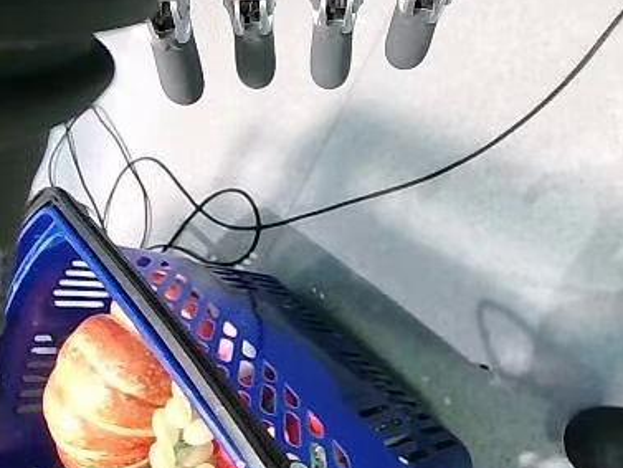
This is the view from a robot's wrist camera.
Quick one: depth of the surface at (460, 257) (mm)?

The surface at (460, 257) is at a depth of 681 millimeters.

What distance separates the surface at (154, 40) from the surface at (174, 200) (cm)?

The actual distance between the surface at (154, 40) and the surface at (174, 200) is close to 90.3 centimeters.

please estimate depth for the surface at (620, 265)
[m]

Relative to the camera, the surface at (620, 265) sits at a depth of 0.589 meters.

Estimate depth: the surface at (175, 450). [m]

The estimated depth of the surface at (175, 450) from the camera is 0.490 meters.

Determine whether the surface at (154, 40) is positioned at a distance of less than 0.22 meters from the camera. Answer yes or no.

yes

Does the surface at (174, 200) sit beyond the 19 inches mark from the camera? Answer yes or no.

yes

